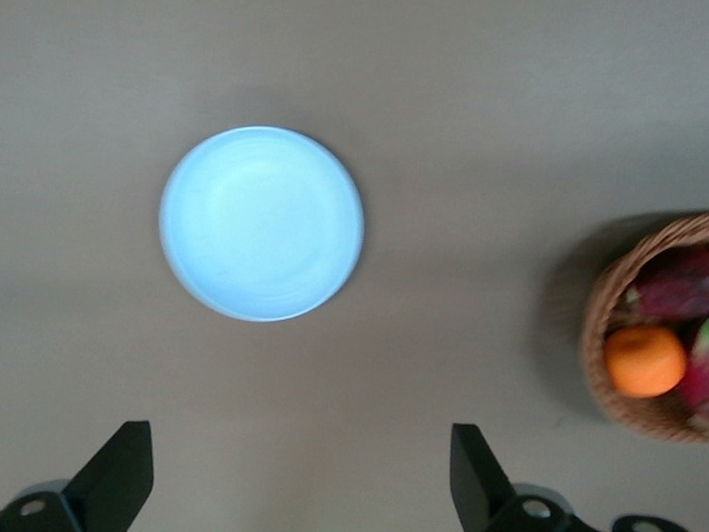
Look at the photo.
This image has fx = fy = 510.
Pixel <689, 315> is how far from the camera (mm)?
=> 500
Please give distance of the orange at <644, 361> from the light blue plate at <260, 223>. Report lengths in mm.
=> 409
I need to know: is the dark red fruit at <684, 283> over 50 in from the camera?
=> nope
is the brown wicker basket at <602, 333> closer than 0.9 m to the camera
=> yep
